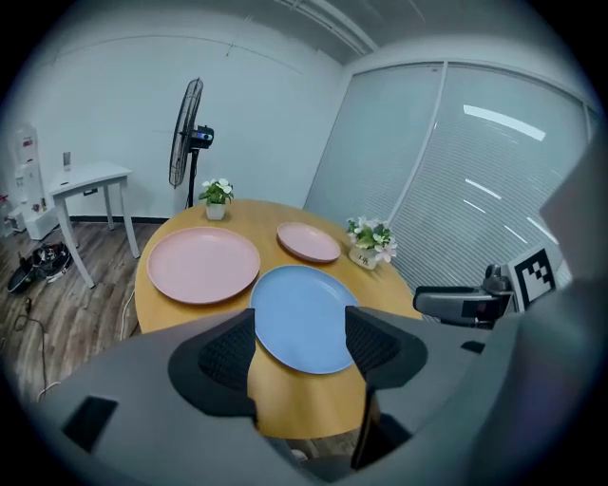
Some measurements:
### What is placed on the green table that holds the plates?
The table holding the plates is not green but yellowish-brown, and it also holds two potted plants.

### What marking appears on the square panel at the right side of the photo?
A black-and-white blocky pattern

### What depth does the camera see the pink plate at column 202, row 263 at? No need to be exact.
The distance from the camera to the pink plate at column 202, row 263 is 29cm.

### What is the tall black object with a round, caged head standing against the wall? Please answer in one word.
Fan

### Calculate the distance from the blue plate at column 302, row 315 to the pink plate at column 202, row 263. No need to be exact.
From the blue plate at column 302, row 315 to the pink plate at column 202, row 263 it is 25cm.

